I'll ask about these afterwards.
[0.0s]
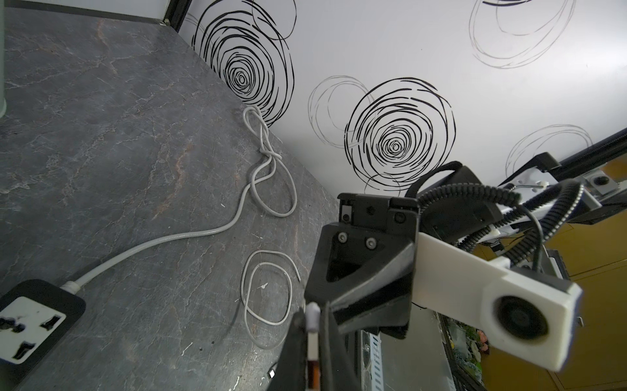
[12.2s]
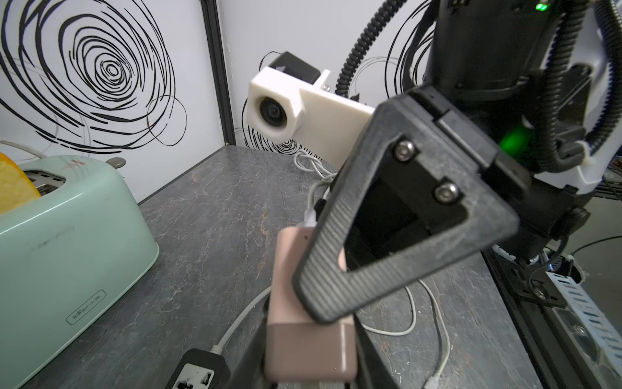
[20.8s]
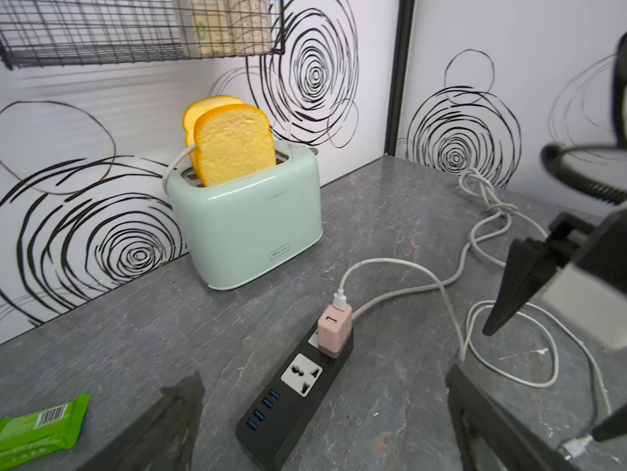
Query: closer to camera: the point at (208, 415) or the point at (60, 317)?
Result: the point at (208, 415)
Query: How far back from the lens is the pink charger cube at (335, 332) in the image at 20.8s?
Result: 27.0 centimetres
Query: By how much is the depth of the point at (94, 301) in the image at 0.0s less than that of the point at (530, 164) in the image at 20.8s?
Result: 40.5 centimetres
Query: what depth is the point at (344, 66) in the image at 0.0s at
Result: 59.8 centimetres
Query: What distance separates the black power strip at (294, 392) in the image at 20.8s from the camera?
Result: 27.0 centimetres
